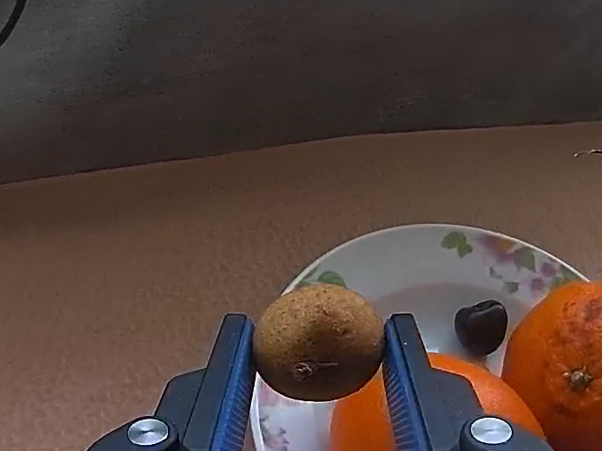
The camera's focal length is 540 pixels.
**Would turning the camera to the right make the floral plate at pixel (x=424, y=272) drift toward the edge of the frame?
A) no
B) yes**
A)

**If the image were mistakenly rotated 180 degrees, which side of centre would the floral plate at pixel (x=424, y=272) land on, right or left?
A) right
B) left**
B)

